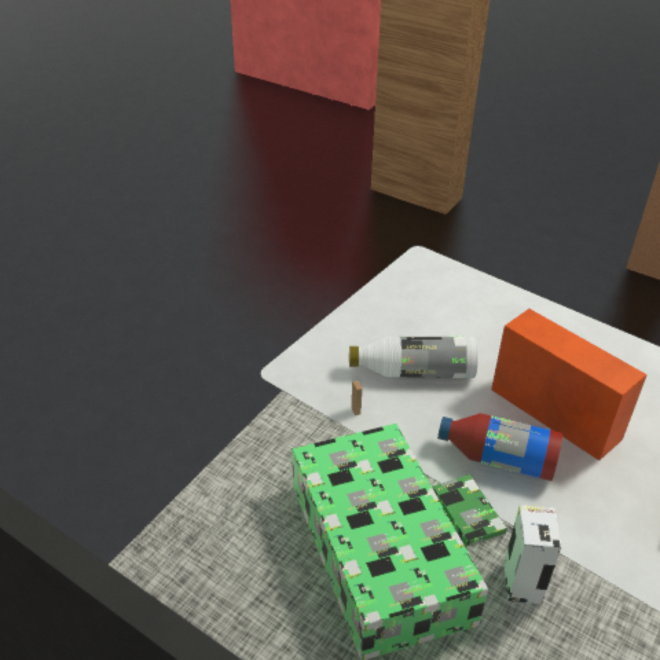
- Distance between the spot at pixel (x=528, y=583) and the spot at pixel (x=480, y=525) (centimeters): 10
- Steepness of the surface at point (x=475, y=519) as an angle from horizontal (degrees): 0
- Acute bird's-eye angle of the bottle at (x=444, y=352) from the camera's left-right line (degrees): 0
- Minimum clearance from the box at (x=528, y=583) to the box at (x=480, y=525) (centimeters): 3
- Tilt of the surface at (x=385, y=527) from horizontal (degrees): 0
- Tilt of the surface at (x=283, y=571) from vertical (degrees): 90
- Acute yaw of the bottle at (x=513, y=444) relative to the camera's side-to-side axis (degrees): 18
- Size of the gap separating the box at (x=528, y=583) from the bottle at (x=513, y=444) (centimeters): 11
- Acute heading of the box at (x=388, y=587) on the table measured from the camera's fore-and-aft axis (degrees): 20
